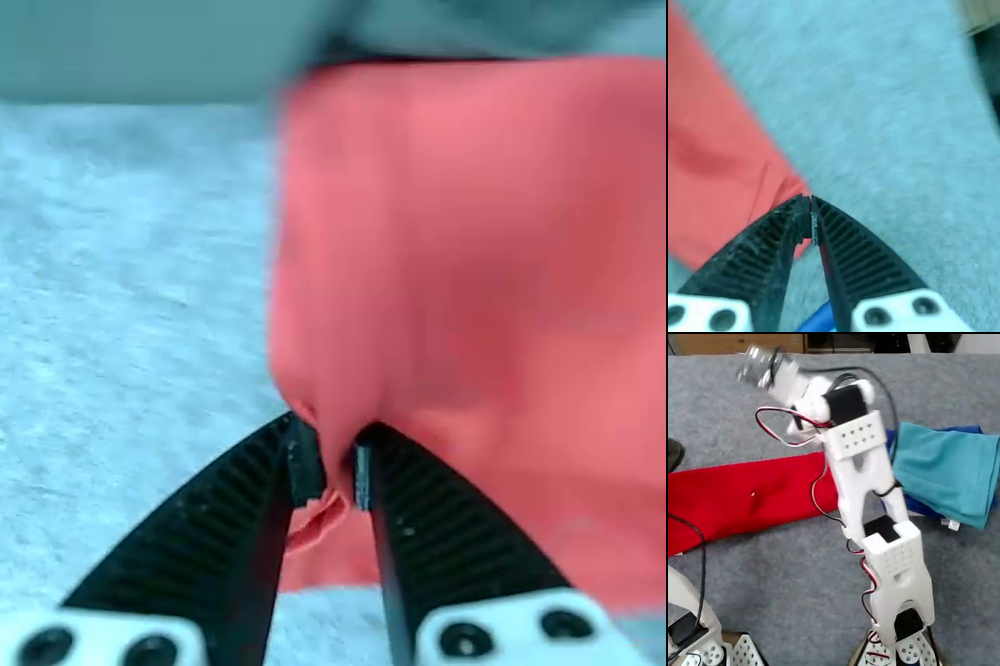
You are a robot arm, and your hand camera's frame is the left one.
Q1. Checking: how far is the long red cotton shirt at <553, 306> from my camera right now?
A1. Roughly 144 mm.

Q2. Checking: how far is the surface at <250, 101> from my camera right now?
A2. Roughly 126 mm.

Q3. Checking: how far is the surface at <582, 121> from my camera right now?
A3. Roughly 121 mm.

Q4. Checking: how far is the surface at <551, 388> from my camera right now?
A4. Roughly 155 mm.

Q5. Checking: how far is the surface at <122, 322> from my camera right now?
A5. Roughly 155 mm.

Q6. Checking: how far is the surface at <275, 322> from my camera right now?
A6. Roughly 148 mm.

